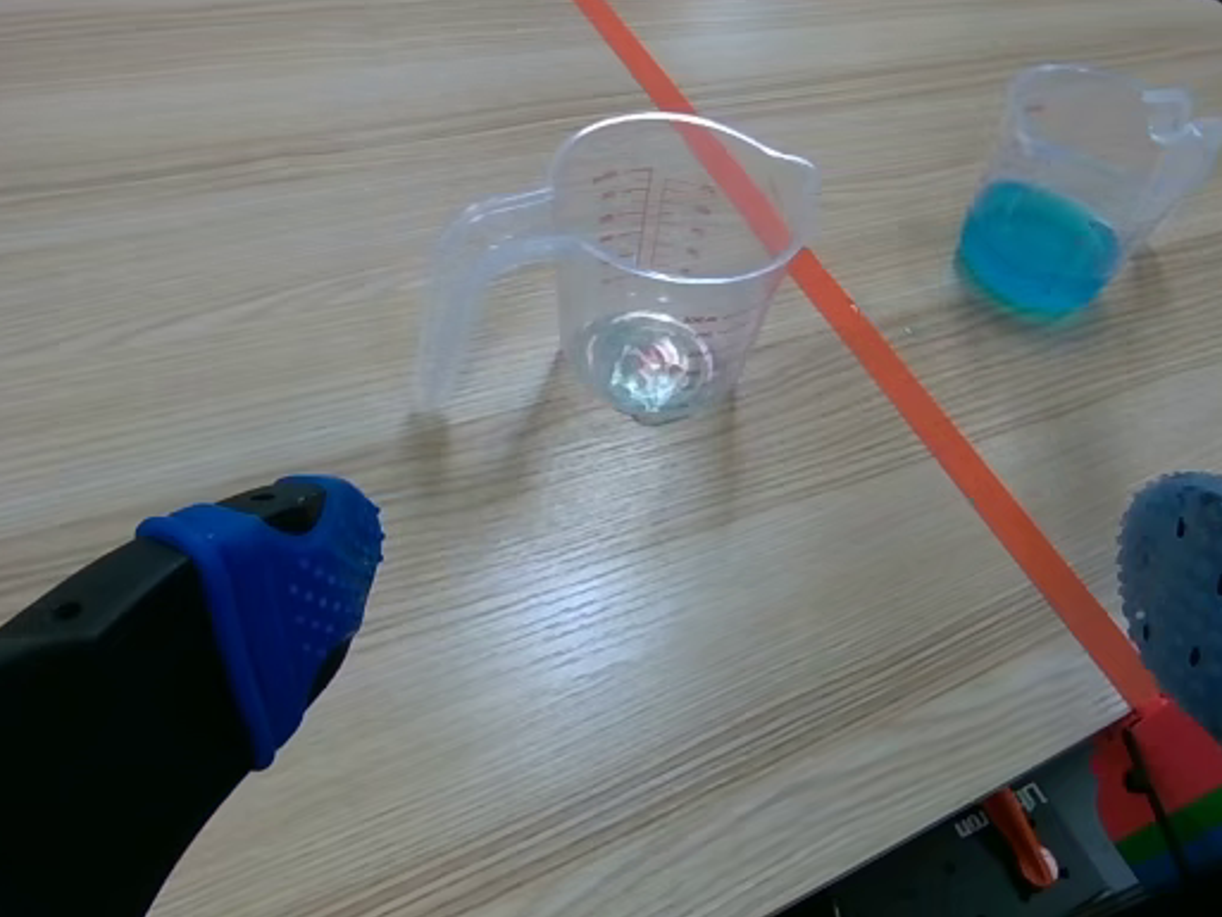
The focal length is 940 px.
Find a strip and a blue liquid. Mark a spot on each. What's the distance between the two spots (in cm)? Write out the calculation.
Strip: at (1006, 518), depth ~ 37.8 cm
Blue liquid: at (1042, 256), depth ~ 43.4 cm
Difference across the image ~ 12.5 cm
Depth difference = 43.4 - 37.8 = 5.6 cm
Distance = sqrt(difference across the image**2 + depth difference**2) = sqrt(12.5**2 + 5.6**2) = 13.7 cm
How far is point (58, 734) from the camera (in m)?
0.068
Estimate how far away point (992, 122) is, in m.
0.568
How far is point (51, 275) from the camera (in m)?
0.368
